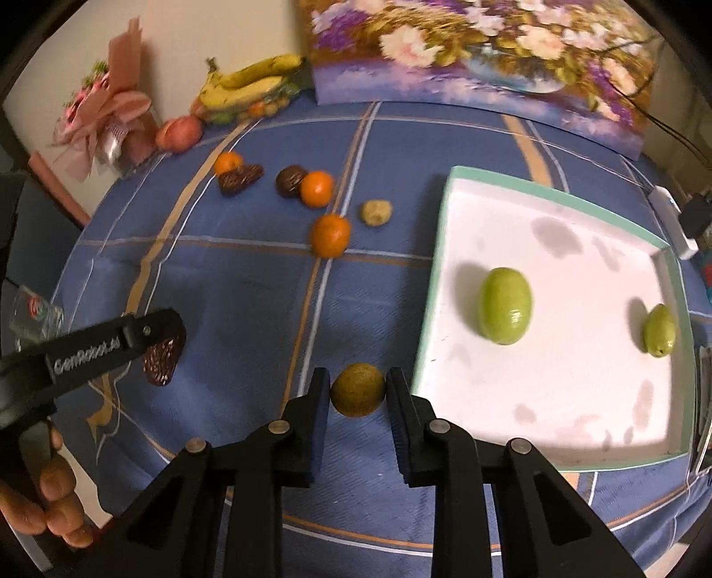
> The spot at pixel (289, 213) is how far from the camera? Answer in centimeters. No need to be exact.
Close to 25 centimetres.
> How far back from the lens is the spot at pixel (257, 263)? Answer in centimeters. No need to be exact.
I'd estimate 23 centimetres.
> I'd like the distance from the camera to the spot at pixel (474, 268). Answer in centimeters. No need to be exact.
It's roughly 20 centimetres from the lens.
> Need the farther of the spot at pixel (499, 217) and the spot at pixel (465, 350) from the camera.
The spot at pixel (499, 217), by depth.
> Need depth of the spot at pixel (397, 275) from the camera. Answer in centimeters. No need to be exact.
Maybe 21 centimetres.
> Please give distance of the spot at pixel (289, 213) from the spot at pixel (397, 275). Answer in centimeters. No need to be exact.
About 13 centimetres, straight-line.
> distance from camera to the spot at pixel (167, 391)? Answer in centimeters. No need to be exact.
Its depth is about 19 centimetres.
